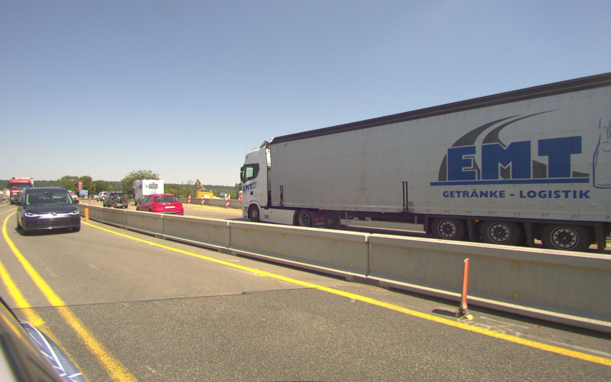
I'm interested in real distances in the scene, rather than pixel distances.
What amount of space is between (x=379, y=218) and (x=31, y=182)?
6188cm

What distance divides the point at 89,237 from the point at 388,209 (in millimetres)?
10800

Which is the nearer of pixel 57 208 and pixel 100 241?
pixel 100 241

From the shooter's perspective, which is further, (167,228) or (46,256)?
(167,228)

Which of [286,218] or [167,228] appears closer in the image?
[167,228]

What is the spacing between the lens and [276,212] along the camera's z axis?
14801 millimetres

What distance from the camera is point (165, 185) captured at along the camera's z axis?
3631 cm

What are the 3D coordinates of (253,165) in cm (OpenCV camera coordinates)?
(-241, -120, 1608)

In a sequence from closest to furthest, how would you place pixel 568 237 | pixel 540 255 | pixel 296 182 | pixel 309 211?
pixel 540 255
pixel 568 237
pixel 296 182
pixel 309 211

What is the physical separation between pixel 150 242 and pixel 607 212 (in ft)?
39.8

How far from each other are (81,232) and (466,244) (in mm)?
14621

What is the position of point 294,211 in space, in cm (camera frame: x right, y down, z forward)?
(-29, 97, 1479)

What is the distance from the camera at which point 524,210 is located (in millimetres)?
7696

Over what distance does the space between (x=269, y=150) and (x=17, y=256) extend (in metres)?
9.65

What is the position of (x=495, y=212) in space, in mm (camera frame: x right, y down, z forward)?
(4984, 555, 8129)

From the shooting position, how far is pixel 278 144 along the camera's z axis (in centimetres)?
1526

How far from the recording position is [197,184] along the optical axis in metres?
63.0

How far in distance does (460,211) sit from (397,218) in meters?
2.02

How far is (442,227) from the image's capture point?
1146cm

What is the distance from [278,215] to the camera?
1433 centimetres

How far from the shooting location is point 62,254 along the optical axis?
8.15 meters

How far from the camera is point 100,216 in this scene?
655 inches

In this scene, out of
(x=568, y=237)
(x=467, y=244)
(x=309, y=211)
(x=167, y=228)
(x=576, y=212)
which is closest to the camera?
(x=467, y=244)
